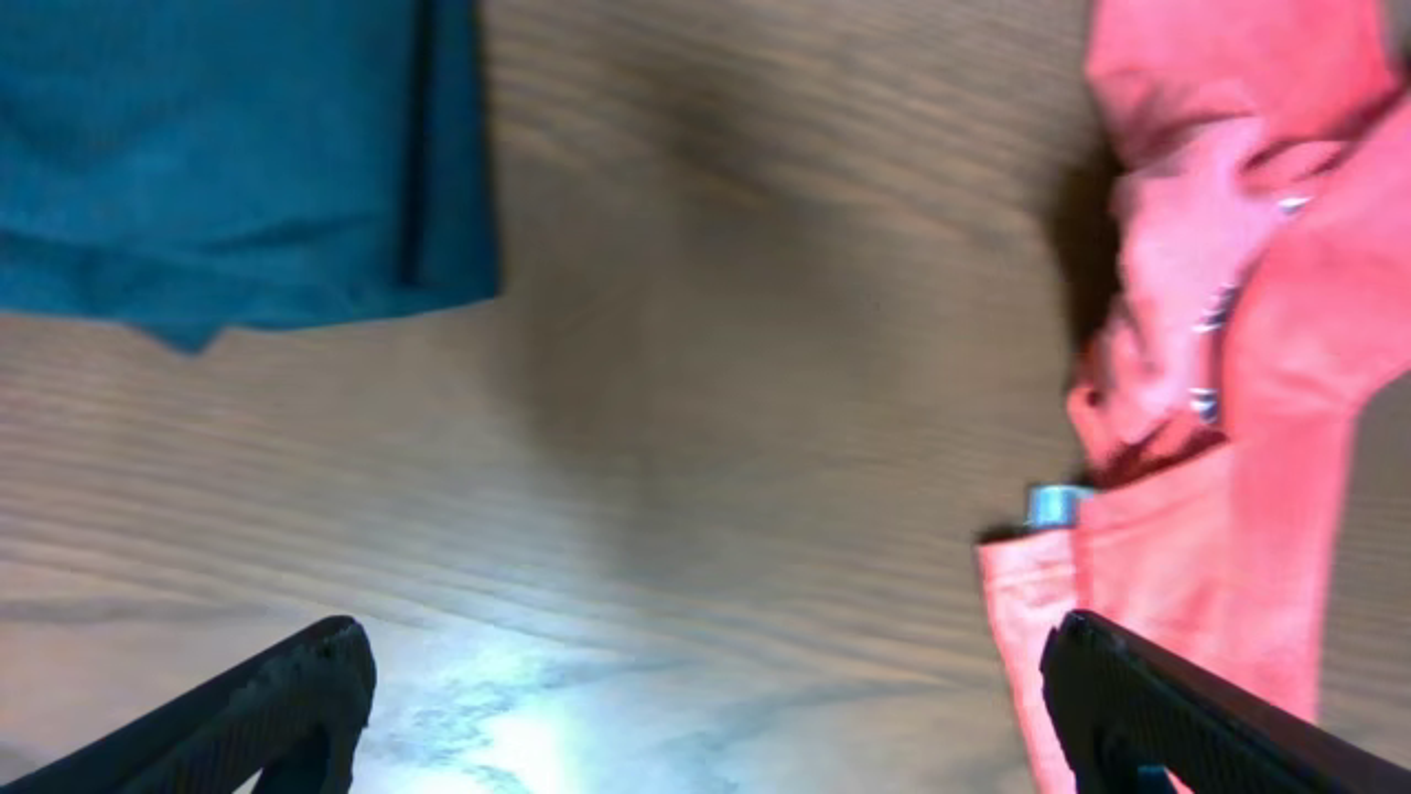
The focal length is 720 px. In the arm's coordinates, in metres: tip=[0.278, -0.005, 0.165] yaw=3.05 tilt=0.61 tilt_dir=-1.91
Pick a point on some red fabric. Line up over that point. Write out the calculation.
Red fabric: pixel (1251, 345)
Spot straight below the gripper: (626, 551)
Gap right in the picture ~ 0.276 m
Gap up in the picture ~ 0.090 m
Picture right, in the arm's axes = (cos(yaw), sin(yaw)) = (cos(3.05), sin(3.05)) = (-0.996, 0.091)
Picture up, in the arm's axes = (-sin(yaw), cos(yaw)) = (-0.091, -0.996)
Move = gap right * picture right + gap up * picture up = 0.276 * (-0.996, 0.091) + 0.090 * (-0.091, -0.996) = (-0.283, -0.065) m
Target = tip + move = (0.278, -0.005) + (-0.283, -0.065) = (-0.005, -0.070) m
Length of the move = sqrt((-0.283)**2 + (-0.065)**2) = 0.290 m
Lined up already (within 0.02 m)? 0.290 >= 0.02, so no
